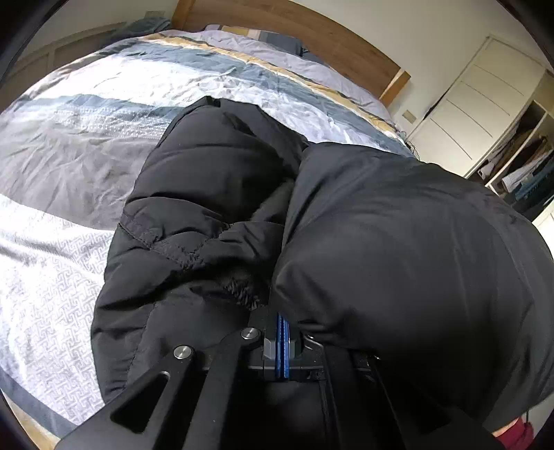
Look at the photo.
Prompt: How much is the distance from the surface at (331, 286) to the surface at (237, 343)? A rough figure will do. Use a full sentence.
Response: The segment joining the surface at (331, 286) and the surface at (237, 343) has a length of 4 centimetres.

Prompt: Estimate depth: the surface at (169, 141). A rough figure will do. Use a full sentence.
Response: The depth of the surface at (169, 141) is 13 centimetres.

Prompt: Camera distance of the black puffer jacket at (214, 194)? A rough figure will do. Use a full sentence.
Response: Measured from the camera, the black puffer jacket at (214, 194) is 12 centimetres away.

